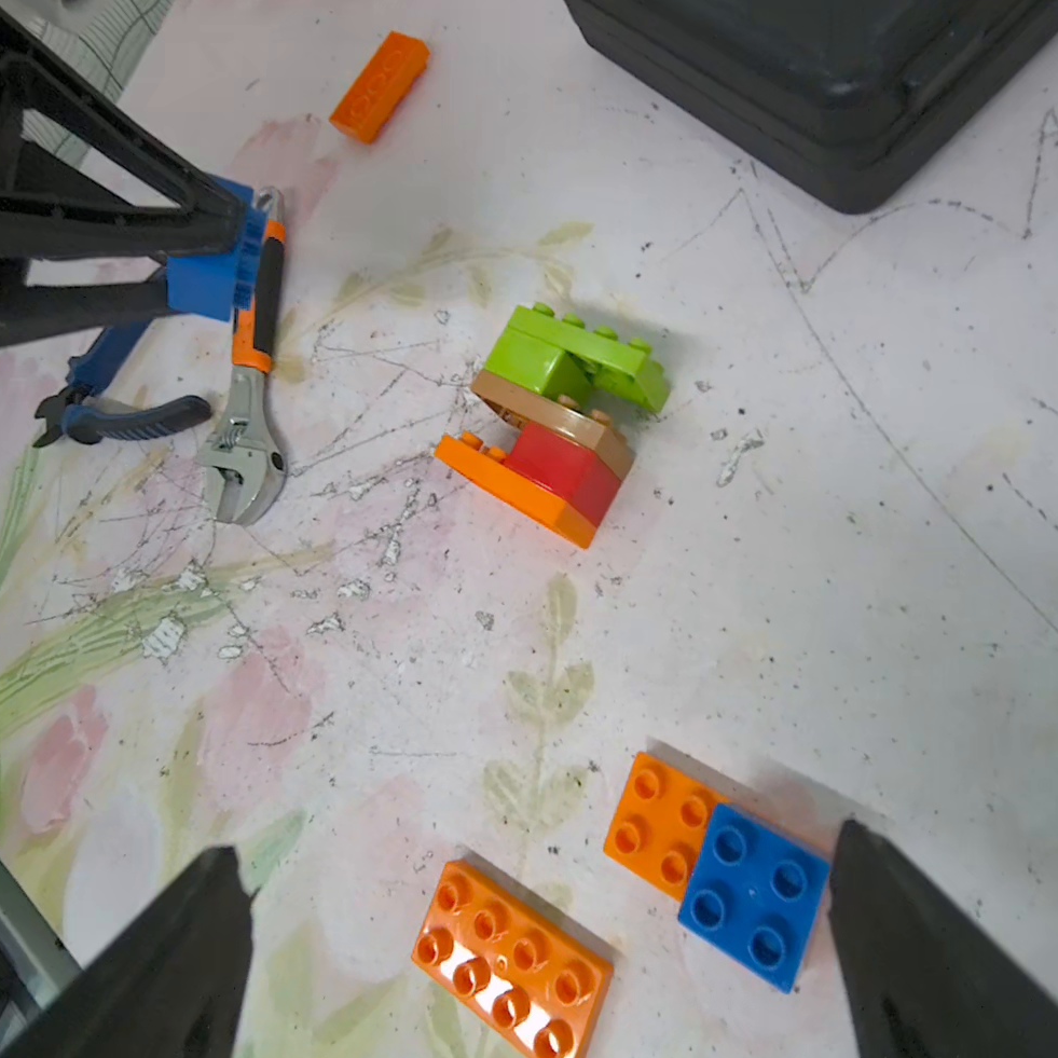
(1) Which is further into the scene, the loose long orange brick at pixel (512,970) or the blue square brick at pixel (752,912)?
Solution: the loose long orange brick
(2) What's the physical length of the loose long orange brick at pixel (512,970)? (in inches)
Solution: About 2.5 in.
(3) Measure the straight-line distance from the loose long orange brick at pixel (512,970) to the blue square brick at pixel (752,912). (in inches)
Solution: Roughly 3.4 in in a straight line.
